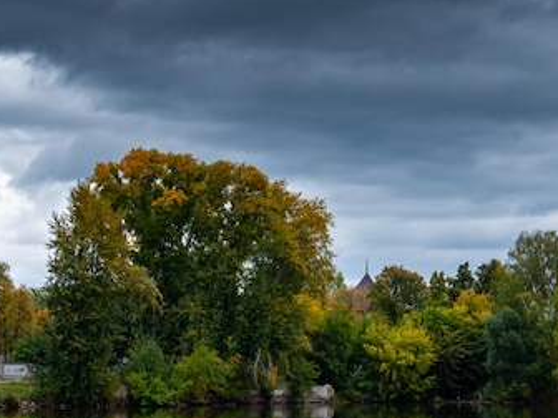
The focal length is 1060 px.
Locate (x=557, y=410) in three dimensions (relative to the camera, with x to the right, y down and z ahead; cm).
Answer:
(1666, 1209, 6346)

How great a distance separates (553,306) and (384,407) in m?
14.1

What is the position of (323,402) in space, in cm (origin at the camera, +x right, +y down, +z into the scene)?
(283, 1245, 6808)

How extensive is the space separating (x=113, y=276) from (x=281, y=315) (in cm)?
1064

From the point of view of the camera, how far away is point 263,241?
194ft

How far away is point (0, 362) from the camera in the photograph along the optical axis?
56714 millimetres

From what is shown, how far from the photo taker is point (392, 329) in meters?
72.9

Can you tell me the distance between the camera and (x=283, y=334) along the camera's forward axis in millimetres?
58837

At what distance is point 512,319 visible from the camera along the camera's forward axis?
69709 mm

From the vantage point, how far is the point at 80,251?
52.2 metres

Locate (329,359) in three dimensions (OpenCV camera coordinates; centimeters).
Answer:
(337, 1001, 7051)

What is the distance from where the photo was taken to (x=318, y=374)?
217 ft

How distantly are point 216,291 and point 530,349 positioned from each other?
937 inches

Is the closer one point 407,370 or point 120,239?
point 120,239

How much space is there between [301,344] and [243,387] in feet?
13.5

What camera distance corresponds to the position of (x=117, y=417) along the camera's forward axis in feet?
157

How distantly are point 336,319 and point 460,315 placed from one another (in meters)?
10.4

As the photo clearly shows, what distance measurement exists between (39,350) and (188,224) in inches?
462

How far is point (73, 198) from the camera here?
174ft

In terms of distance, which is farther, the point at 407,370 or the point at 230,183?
the point at 407,370
